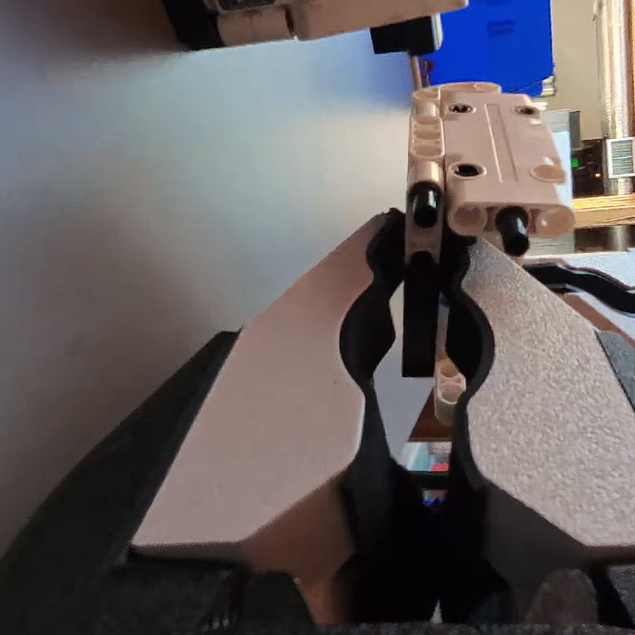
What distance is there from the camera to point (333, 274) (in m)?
0.111

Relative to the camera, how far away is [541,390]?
80mm

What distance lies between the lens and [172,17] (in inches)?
4.98

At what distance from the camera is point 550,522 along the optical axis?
0.063 m

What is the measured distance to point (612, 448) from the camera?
7.0cm

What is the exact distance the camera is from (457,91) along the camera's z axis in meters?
0.133

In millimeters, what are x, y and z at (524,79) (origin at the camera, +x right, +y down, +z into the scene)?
(175, -199, 430)

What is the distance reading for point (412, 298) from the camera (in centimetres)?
12.0

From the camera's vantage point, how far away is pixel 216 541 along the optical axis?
69 mm

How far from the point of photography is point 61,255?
100 mm
